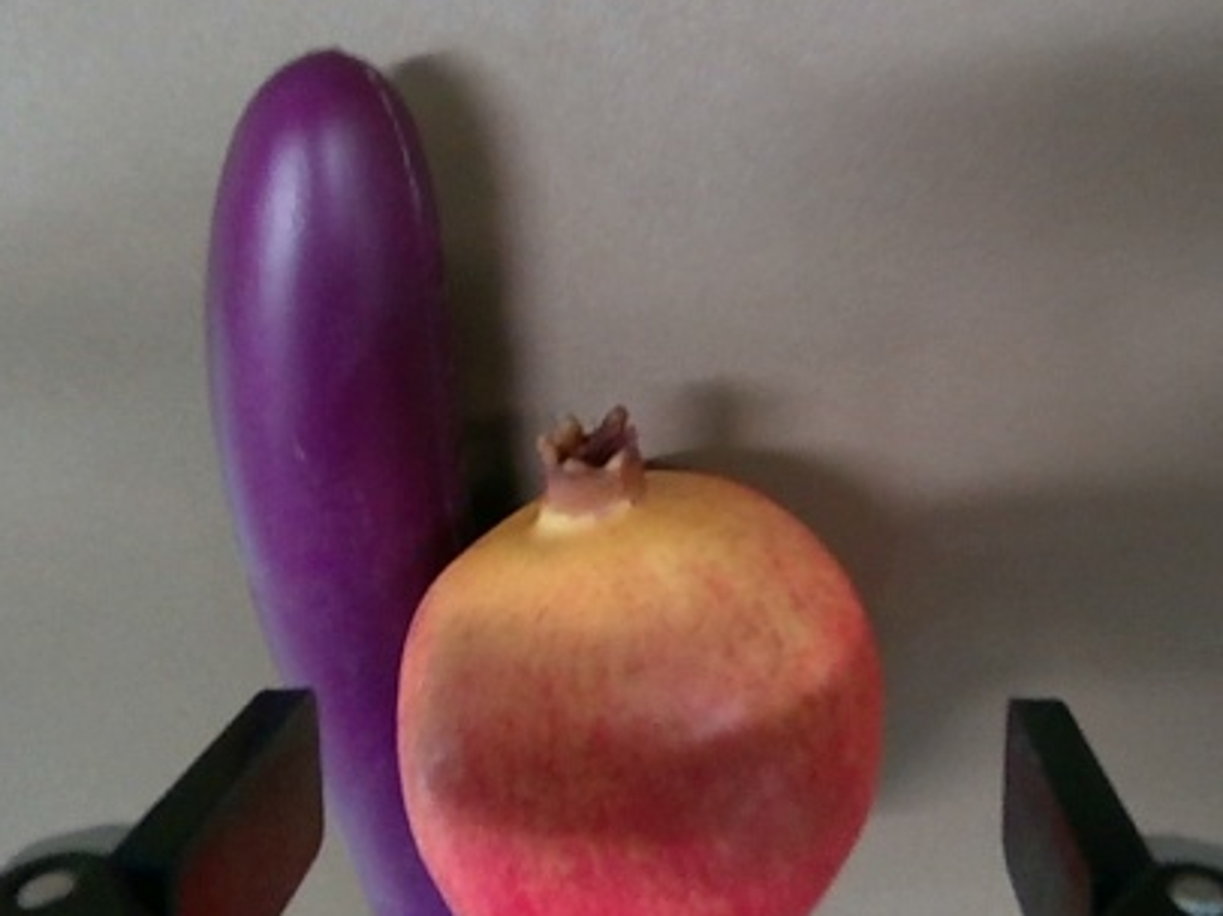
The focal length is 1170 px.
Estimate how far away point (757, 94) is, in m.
0.193
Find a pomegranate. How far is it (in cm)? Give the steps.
Pixel: (643, 673)
Edges: (436, 581), (831, 878)
Size in the image = √((831 - 436)² + (878 - 581)²) = 494 px
True size ≈ 7.1 cm
Depth = focal length × true size / size in the image = 1170 × 7.1 / 494 = 16.8 cm
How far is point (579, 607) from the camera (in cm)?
16.0
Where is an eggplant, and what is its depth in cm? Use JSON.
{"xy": [335, 429], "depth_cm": 18.8}
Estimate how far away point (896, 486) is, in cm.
20.5
